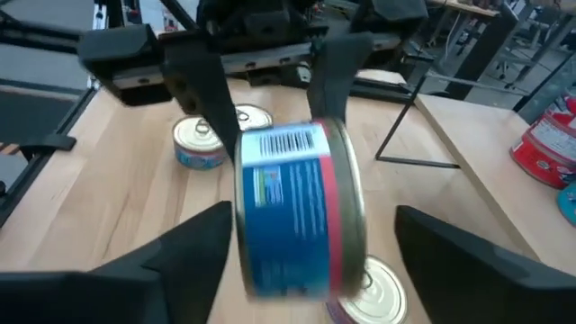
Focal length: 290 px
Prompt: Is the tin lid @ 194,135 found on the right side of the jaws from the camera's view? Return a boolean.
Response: False

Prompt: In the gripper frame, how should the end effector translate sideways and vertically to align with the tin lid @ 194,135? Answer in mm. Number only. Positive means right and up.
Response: -152, -56

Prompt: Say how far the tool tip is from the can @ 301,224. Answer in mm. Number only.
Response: 11

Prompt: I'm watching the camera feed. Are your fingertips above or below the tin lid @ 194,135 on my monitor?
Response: Below

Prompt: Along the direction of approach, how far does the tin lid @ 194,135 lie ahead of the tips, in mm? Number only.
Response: 324

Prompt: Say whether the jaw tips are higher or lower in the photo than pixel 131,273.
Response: Higher

